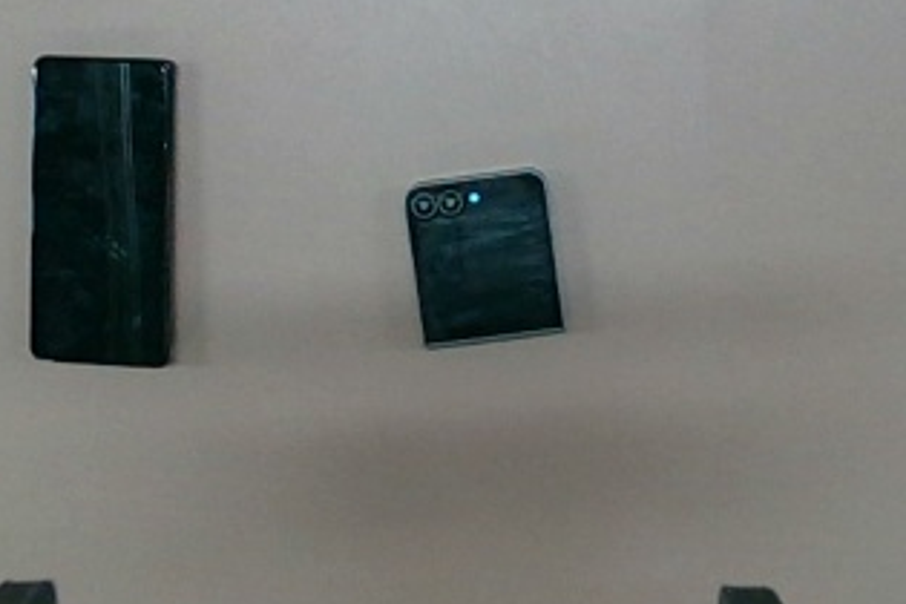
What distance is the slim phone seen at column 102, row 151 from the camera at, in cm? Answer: 55.6 cm.
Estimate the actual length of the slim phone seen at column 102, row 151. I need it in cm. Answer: 15.5 cm.
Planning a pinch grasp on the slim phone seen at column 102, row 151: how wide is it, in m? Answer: 0.071 m.
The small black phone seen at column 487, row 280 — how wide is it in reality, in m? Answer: 0.069 m.
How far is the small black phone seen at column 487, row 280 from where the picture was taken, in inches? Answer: 22.1 in.
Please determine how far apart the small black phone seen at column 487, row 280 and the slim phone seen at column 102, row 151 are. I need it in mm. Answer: 203 mm.
